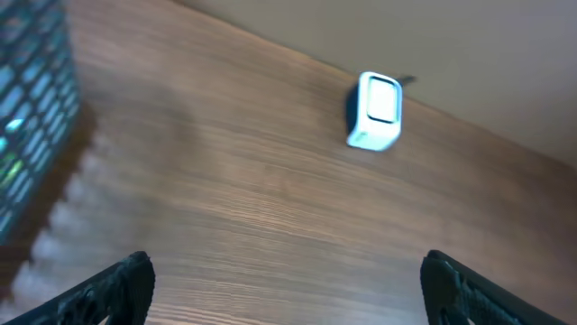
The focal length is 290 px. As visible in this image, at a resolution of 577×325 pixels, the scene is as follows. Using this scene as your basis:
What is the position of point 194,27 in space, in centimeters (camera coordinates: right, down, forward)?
(-17.6, -25.2, 54.0)

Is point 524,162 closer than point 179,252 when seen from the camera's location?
No

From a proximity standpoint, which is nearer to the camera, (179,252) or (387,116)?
(179,252)

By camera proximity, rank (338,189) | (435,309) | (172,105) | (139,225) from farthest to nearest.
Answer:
(338,189) → (172,105) → (139,225) → (435,309)

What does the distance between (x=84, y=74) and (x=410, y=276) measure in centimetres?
60.0

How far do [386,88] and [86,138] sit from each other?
1.591 ft

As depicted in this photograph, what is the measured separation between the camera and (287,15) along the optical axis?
552mm

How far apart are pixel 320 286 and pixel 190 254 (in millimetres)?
189

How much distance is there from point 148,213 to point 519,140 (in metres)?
0.910

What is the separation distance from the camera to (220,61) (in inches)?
20.84

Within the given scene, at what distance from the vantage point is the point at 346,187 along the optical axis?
1.686ft

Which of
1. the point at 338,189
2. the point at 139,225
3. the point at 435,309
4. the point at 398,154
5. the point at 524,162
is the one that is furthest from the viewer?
the point at 524,162

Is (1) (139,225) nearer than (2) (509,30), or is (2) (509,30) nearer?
(1) (139,225)

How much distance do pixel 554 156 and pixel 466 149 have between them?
359mm

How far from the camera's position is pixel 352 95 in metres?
0.556

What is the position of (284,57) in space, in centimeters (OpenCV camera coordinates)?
(-0.9, -21.5, 59.3)

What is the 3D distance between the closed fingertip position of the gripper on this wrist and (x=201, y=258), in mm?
320

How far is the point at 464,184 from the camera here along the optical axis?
2.076 feet

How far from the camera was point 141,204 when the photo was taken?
38.2cm

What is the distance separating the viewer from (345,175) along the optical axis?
52.5 cm

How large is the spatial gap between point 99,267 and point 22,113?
7.38 inches

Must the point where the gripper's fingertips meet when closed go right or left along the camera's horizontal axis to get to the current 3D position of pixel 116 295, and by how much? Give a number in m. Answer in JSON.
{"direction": "left", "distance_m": 0.044}

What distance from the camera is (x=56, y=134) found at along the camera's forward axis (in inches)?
12.91

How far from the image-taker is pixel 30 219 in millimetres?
332

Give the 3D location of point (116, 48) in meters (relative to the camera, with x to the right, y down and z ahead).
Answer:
(-0.276, -0.184, 0.464)

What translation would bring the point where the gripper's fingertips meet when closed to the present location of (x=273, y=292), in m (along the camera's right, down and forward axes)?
(-0.020, 0.142, 0.301)

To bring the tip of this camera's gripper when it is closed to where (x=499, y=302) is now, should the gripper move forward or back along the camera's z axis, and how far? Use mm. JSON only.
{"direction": "back", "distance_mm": 33}
